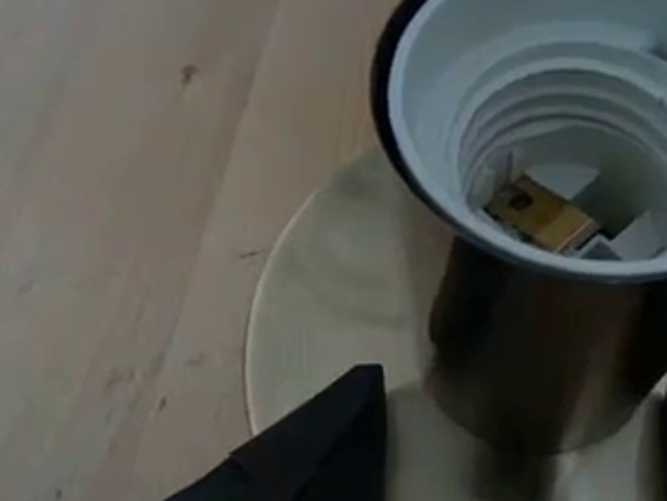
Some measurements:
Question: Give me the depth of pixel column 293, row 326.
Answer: 13.8 cm

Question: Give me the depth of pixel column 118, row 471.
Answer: 13.9 cm

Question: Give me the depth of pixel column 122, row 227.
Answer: 16.5 cm

